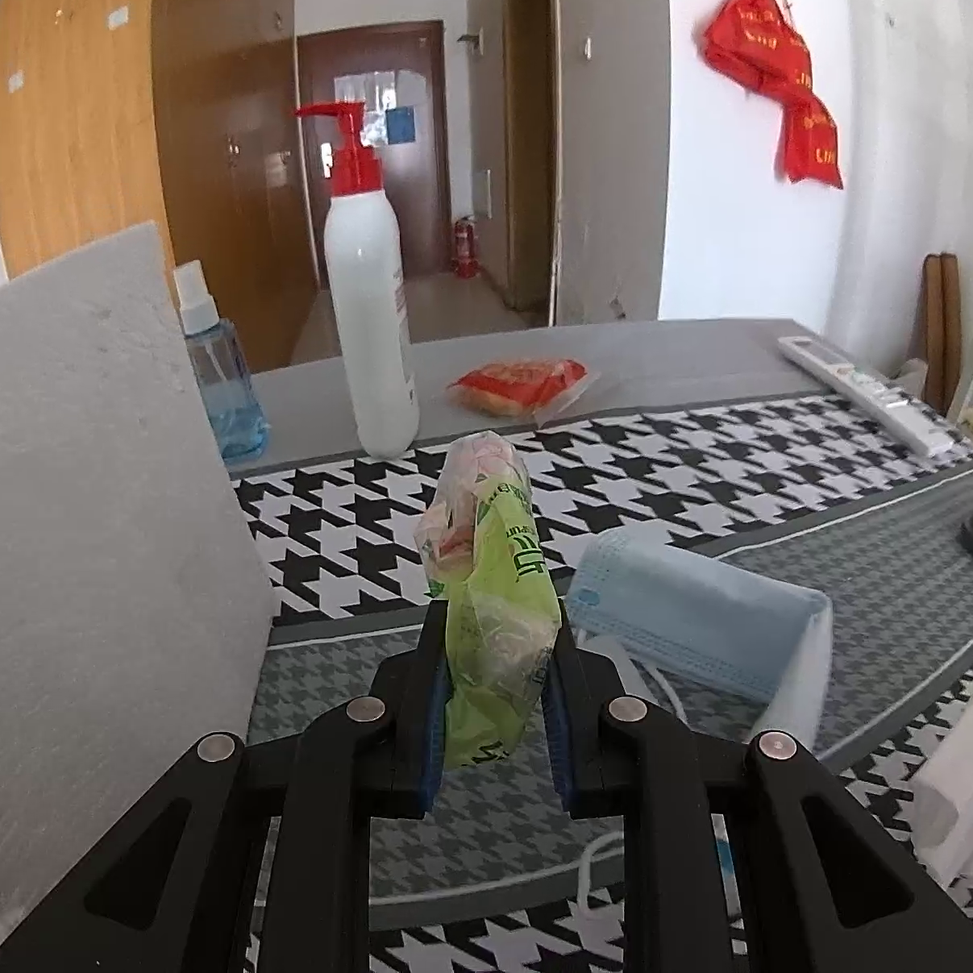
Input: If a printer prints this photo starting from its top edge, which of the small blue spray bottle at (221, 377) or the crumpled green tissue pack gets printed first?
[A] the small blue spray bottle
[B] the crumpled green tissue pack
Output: A
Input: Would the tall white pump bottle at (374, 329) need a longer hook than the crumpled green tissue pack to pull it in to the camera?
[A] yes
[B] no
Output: A
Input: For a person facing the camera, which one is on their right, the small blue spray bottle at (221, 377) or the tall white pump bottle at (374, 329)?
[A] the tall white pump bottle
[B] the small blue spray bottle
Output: B
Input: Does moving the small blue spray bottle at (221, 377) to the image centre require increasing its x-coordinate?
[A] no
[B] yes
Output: B
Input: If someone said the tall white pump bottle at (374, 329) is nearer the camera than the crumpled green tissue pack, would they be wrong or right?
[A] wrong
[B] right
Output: A
